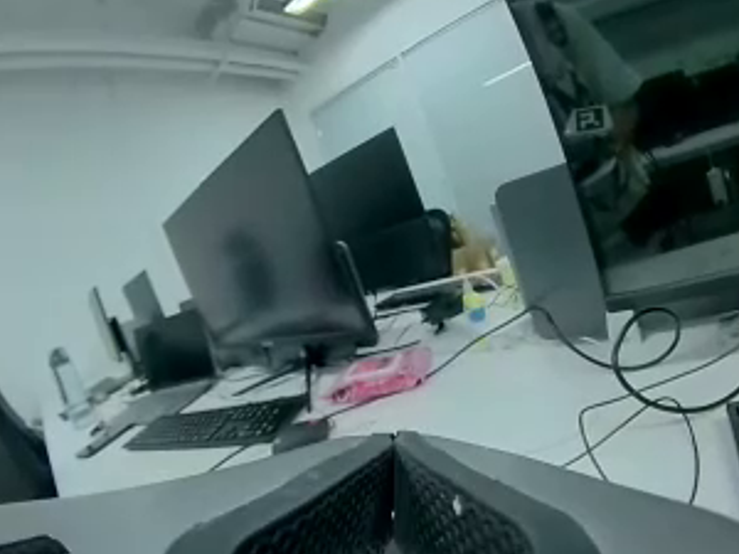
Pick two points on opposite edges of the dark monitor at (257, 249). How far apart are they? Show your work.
Actual size ≈ 36.2 cm
Edges: (219, 165), (302, 346)
Apparent size = sqrt((302 - 219)^2 + (346 - 165)^2) = 199 px
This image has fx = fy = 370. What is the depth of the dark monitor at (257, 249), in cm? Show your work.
Distance = focal length * actual size / apparent size = 370 * 36.2 / 199 = 67.3 cm
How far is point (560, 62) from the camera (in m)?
0.286
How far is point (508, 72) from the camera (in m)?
2.528
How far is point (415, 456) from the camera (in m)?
0.093
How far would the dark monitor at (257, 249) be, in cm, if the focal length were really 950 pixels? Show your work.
Distance = focal length * actual size / apparent size = 950 * 36.2 / 199 = 172.8 cm
